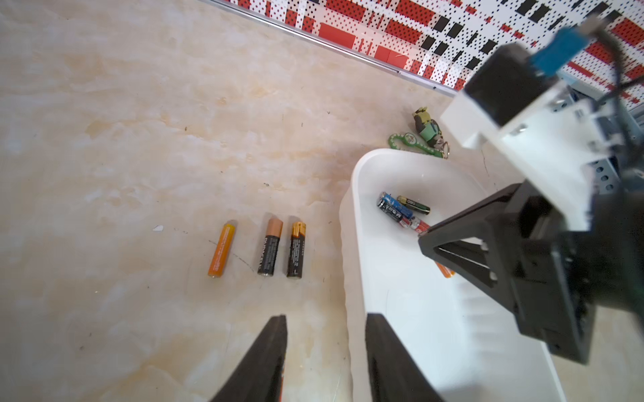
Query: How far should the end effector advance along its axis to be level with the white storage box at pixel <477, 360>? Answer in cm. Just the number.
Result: 7.5
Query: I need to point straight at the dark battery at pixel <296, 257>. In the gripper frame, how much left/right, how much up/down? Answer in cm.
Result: 2.6 to the left, 5.0 down
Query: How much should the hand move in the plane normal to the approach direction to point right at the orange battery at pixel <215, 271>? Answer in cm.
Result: 9.0 to the left, 4.6 down
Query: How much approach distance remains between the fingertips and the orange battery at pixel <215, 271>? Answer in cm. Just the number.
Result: 7.9
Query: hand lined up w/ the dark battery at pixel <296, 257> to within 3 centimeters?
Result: No.
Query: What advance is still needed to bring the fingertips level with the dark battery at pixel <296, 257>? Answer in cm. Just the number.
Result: 10.0
